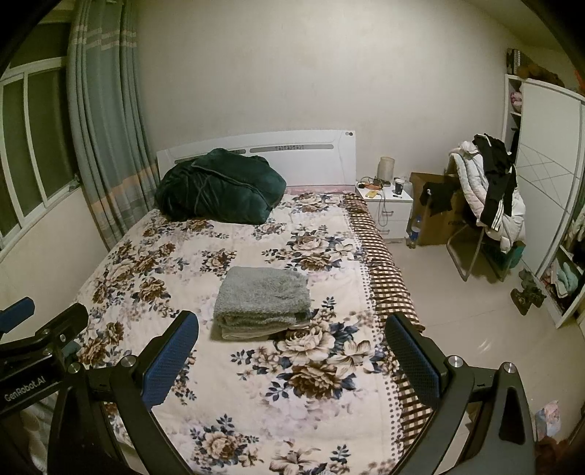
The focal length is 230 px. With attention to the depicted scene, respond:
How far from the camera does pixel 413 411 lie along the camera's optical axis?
0.46 metres

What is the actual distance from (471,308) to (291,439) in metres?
1.56

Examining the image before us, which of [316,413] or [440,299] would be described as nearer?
[316,413]

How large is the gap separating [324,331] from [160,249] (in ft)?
3.33

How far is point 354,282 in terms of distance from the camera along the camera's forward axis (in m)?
0.91

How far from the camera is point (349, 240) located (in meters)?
1.18

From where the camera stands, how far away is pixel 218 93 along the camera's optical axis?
149.2 centimetres

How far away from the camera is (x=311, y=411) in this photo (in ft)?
1.69

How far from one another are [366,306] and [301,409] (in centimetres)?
44.3

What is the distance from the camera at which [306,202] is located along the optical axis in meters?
1.58

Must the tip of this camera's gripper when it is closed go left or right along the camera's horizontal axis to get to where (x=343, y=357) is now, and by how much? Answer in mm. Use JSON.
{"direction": "right", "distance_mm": 168}

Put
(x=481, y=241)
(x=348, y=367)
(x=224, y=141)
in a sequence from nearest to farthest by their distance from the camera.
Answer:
(x=348, y=367) → (x=481, y=241) → (x=224, y=141)

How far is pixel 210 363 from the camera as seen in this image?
64.5 centimetres

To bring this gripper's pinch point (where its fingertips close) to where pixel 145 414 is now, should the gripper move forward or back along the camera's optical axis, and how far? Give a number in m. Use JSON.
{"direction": "back", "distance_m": 0.081}

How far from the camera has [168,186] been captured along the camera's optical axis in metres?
1.43

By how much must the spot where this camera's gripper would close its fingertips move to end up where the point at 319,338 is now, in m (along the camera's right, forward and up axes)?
(0.093, 0.582, -0.267)

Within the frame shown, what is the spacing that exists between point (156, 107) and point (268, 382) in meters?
2.25

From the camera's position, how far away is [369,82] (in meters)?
1.40

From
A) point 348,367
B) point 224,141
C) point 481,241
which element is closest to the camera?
point 348,367

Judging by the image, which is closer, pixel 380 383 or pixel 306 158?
pixel 380 383

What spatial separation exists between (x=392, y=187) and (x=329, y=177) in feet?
1.87

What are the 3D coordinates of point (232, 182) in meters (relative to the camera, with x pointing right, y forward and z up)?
(-0.386, 1.412, 0.434)

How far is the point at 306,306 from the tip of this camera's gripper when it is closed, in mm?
568

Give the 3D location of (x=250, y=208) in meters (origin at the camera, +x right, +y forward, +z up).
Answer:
(-0.252, 1.364, 0.246)

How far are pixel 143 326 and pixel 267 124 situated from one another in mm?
1687

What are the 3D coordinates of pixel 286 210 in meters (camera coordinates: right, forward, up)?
(-0.033, 1.493, 0.253)

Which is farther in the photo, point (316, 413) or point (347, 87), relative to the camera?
point (347, 87)
